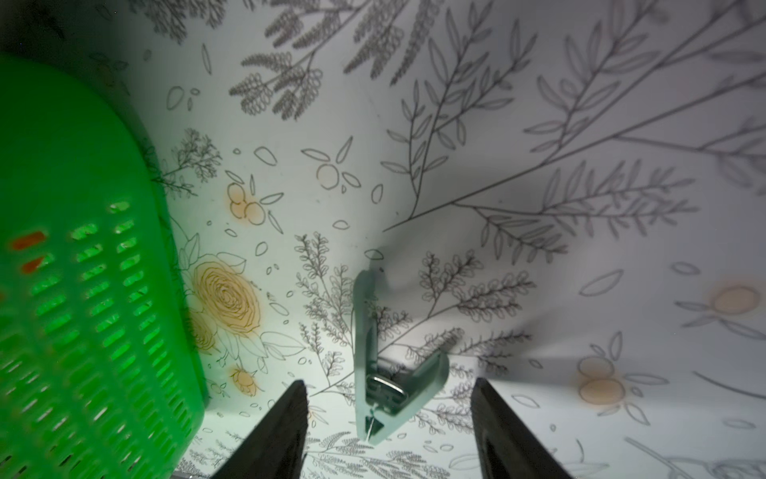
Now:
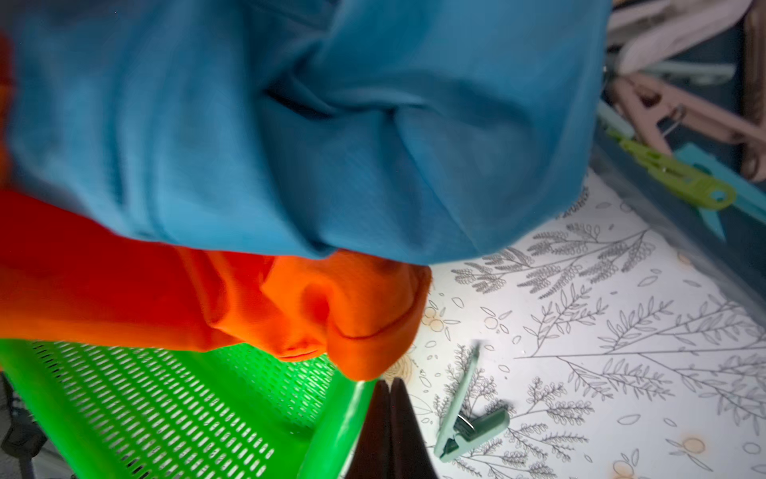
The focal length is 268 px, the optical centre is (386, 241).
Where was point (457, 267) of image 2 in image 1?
[234, 80]
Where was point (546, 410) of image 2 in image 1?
[456, 305]
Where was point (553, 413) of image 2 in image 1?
[468, 307]
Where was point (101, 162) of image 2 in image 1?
out of view
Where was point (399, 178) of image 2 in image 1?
out of view
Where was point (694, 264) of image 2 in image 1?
out of view
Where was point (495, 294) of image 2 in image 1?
[314, 112]
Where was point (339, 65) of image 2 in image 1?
out of view
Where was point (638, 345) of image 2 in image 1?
[613, 117]
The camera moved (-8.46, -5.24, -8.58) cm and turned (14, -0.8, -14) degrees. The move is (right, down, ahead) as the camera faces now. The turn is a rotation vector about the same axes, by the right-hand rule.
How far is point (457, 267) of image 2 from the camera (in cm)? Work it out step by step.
Match in image 1: (234, 80)
Lens distortion: small, but non-square pixels can throw off triangulation
Estimated depth ≈ 18.1 cm
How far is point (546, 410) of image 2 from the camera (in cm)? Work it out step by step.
Match in image 1: (456, 305)
Lens distortion: small, but non-square pixels can throw off triangulation
Estimated depth ≈ 17.1 cm
